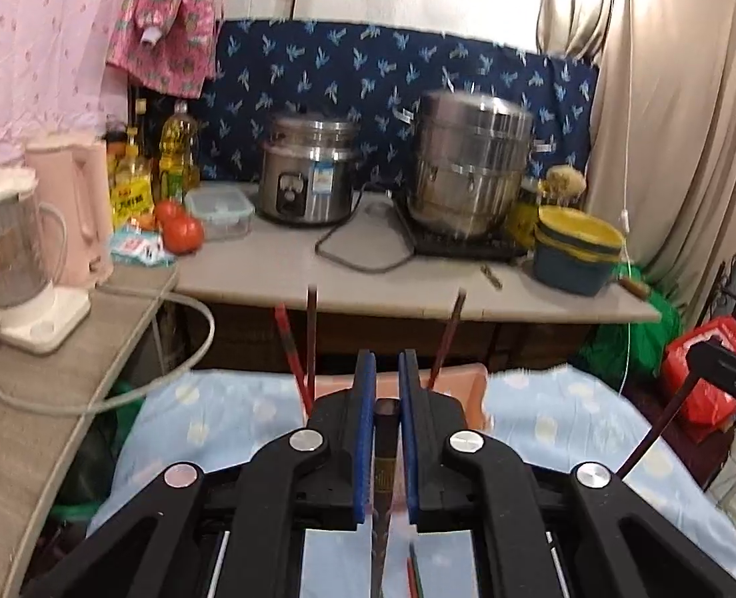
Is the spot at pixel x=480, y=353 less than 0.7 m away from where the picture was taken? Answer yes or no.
no
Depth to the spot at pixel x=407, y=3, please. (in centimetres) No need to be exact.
102 cm
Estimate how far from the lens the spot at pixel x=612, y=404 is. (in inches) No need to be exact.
21 in
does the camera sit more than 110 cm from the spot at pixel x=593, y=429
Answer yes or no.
no
